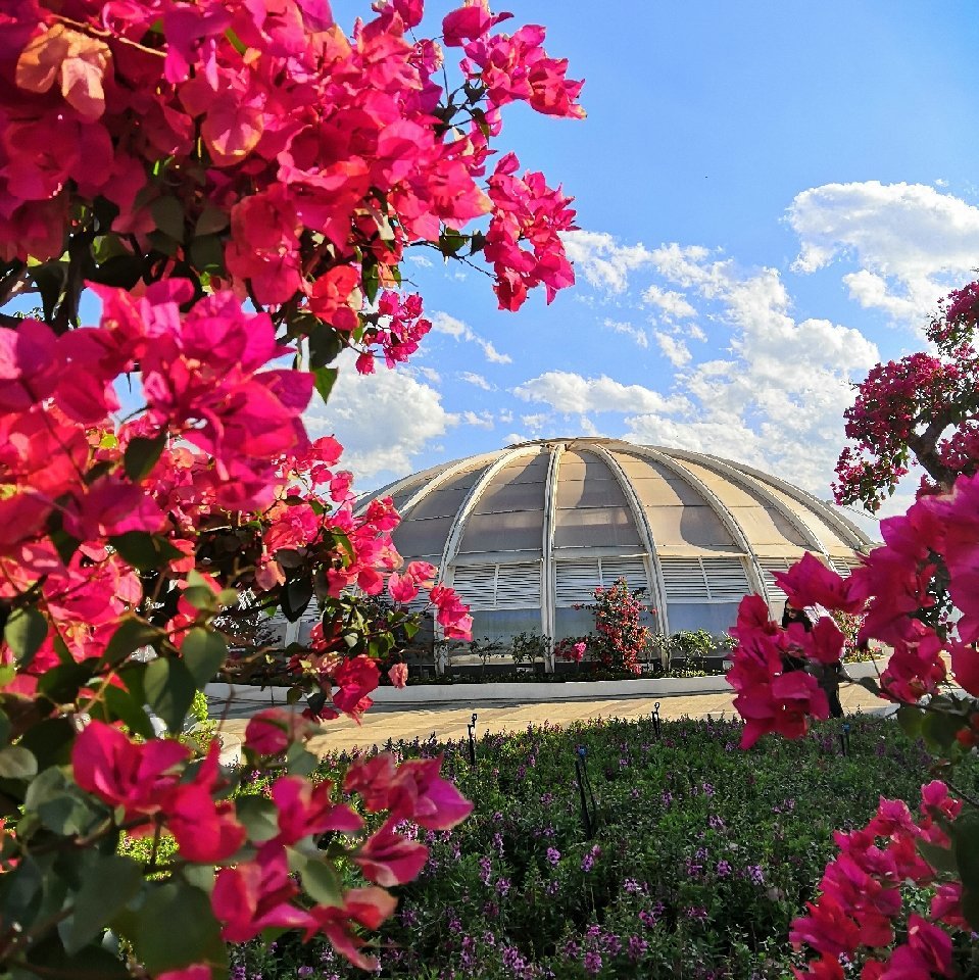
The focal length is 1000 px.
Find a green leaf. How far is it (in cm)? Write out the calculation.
Pixel: (100, 896)
Edge pixels: (66, 950), (125, 858)
Size in the image = √((125 - 66)² + (950 - 858)²) = 109 px
Actual size ≈ 4.5 cm
Distance = focal length · actual size / size in the image = 1000 · 4.5 / 109 = 41.3 cm
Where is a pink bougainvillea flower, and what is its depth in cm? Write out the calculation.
Pixel: (127, 768)
Edge pixels: (71, 752), (177, 782)
Size in the image = √((177 - 71)² + (782 - 752)²) = 110 px
Actual size ≈ 4.5 cm
Distance = focal length · actual size / size in the image = 1000 · 4.5 / 110 = 40.9 cm
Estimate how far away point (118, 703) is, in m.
0.434
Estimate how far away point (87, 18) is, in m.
0.442
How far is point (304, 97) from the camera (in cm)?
44.7
